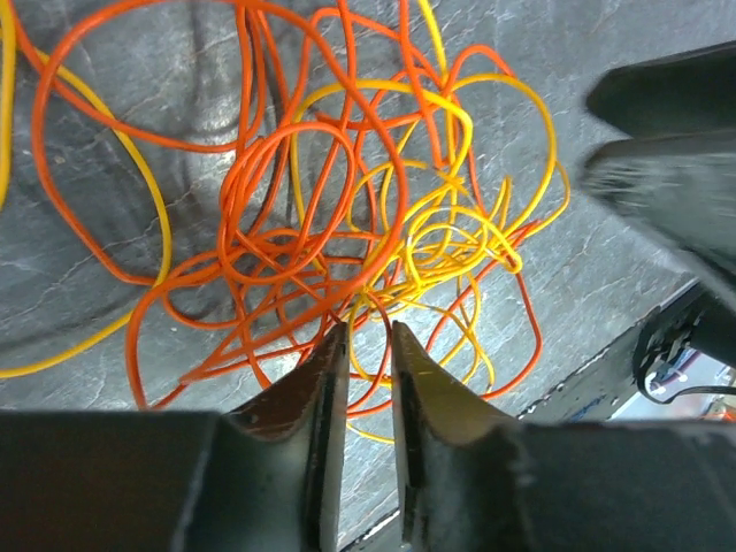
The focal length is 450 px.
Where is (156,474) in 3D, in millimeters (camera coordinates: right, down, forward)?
(-15, 14, 31)

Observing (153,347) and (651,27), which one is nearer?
(153,347)

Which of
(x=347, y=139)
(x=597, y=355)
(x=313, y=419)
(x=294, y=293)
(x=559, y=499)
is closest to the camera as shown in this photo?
(x=559, y=499)

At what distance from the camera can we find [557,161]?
20.8 centimetres

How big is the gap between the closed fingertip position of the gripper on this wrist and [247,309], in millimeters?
40

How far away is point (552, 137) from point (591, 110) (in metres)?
0.035

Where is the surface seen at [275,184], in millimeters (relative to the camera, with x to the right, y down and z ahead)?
(-29, -27, 131)

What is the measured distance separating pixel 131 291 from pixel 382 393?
12.1 centimetres

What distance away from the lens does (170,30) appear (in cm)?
10.0

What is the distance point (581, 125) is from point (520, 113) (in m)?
0.047

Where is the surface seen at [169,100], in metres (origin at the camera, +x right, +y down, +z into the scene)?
(-0.049, -0.042, 0.106)

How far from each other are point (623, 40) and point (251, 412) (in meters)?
0.222

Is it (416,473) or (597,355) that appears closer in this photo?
(416,473)

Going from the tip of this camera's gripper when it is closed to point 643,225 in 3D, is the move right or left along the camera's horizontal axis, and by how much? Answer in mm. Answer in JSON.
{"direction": "right", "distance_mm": 69}

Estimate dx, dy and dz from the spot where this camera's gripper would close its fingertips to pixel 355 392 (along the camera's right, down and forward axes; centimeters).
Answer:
(-0.6, 3.0, 4.5)

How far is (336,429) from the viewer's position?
0.110m

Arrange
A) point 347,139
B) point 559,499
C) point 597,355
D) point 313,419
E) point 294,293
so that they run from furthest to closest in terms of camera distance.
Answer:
1. point 597,355
2. point 294,293
3. point 347,139
4. point 313,419
5. point 559,499

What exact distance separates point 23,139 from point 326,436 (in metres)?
0.088

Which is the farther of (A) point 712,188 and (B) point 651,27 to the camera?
(B) point 651,27

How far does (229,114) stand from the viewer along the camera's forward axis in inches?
4.55

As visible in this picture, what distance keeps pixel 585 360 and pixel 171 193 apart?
0.323 metres

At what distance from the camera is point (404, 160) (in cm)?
15.5

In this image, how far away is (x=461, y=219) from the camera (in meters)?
0.181

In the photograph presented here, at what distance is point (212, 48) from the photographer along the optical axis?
107mm

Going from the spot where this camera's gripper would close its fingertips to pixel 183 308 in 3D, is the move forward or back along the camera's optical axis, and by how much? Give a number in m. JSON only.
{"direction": "back", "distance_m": 0.018}

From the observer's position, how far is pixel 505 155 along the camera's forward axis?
0.186 m

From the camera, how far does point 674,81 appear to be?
12.5 cm
